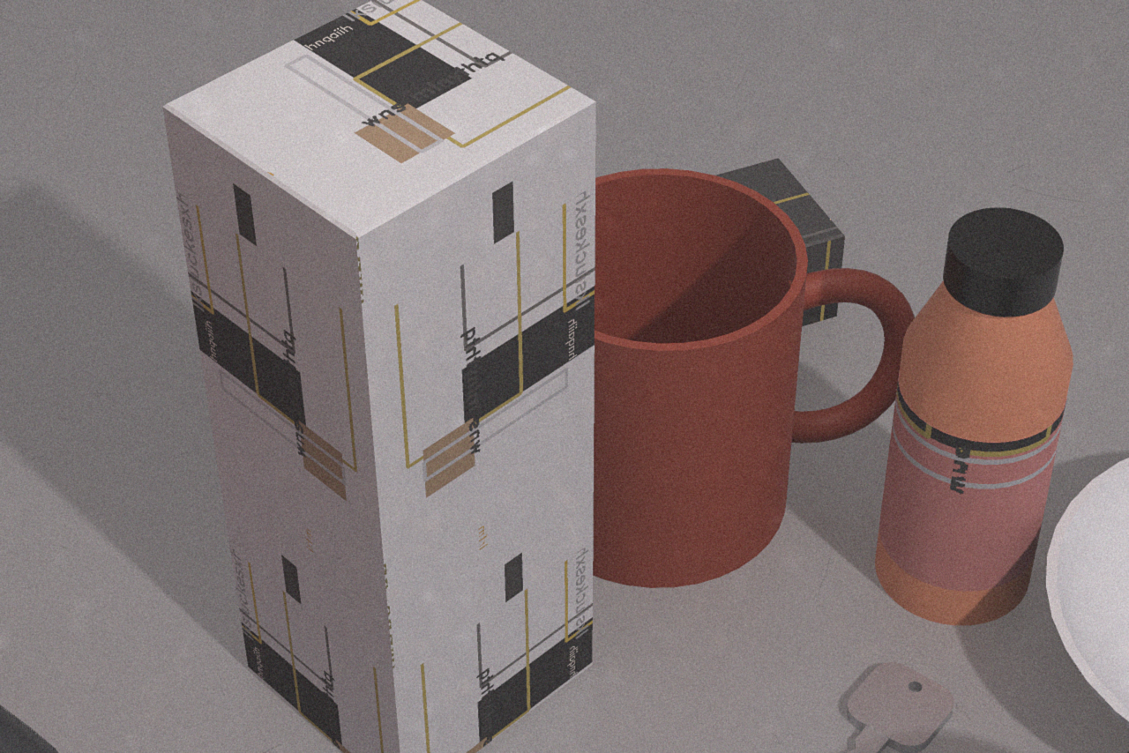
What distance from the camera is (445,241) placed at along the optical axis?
49.2 cm

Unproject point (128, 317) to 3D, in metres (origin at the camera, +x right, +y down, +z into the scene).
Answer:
(-0.148, -0.020, 0.753)

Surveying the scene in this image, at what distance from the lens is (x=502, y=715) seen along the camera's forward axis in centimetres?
61.4

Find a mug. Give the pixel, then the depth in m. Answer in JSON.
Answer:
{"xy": [714, 397], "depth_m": 0.612}

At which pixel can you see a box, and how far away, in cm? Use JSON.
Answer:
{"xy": [399, 370], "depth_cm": 50.3}

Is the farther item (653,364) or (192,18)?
(192,18)

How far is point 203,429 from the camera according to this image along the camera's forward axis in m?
0.712

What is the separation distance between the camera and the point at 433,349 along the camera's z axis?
1.667 ft

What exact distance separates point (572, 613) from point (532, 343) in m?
0.108

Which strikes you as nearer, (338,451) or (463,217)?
(463,217)

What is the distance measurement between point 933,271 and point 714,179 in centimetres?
14.5

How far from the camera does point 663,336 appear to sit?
2.290 feet

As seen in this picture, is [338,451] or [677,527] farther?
[677,527]

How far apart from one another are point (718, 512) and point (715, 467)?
0.062ft

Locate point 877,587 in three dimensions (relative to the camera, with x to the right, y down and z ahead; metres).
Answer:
(0.093, 0.063, 0.660)

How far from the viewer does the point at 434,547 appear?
1.800 ft

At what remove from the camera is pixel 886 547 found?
0.649m

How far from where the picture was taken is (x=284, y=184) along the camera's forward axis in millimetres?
482

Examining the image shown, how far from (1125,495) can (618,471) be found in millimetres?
150
